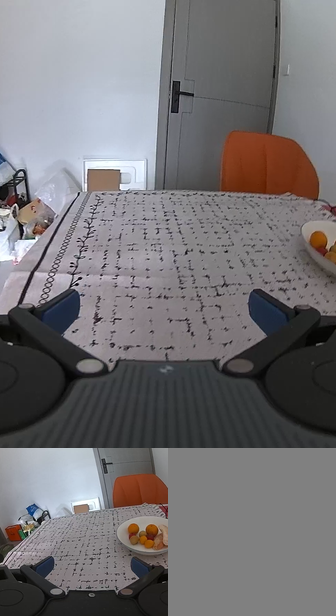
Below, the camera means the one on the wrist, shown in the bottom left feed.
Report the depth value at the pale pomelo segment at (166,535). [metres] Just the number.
0.283

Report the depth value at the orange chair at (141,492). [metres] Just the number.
0.829

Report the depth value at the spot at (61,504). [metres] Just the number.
2.029

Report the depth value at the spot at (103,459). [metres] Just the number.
1.528

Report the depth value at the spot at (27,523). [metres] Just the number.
2.259

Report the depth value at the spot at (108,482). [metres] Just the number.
1.690

